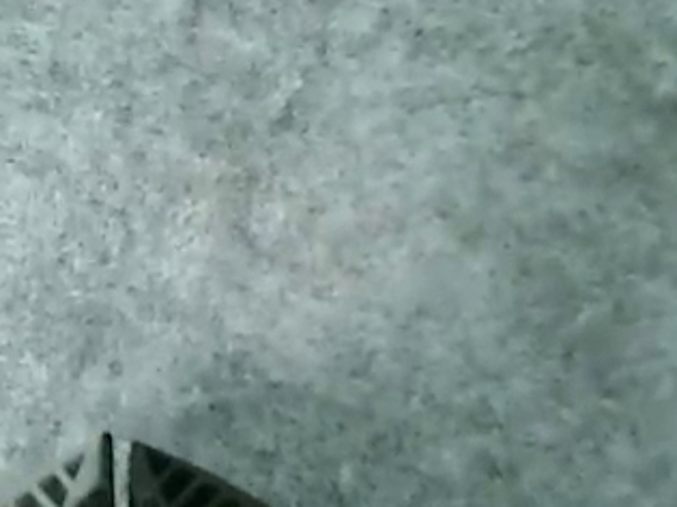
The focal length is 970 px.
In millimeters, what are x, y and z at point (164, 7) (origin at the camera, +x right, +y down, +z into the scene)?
(-29, -41, 161)

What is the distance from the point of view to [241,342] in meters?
0.152

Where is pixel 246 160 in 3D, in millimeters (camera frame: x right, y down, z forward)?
(-15, -15, 158)

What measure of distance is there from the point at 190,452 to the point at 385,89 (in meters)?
0.067

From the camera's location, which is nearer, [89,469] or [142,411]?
[89,469]

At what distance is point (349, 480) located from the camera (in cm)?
14.9

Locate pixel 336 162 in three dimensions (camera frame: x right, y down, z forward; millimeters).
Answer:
(0, -15, 159)

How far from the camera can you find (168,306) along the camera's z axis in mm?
152

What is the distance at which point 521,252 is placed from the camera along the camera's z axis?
0.522 ft

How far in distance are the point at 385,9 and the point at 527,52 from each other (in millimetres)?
24

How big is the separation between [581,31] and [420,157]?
0.112 ft

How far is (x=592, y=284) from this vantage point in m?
0.159

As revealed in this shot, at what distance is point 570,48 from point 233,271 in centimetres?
6.6

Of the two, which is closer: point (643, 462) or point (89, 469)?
point (89, 469)

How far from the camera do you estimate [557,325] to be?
0.157 meters

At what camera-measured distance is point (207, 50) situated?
161mm

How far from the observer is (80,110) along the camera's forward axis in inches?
6.16

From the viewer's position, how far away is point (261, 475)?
0.148 metres

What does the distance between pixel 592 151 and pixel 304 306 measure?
5.3 cm

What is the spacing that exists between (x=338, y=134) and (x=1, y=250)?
5.8cm
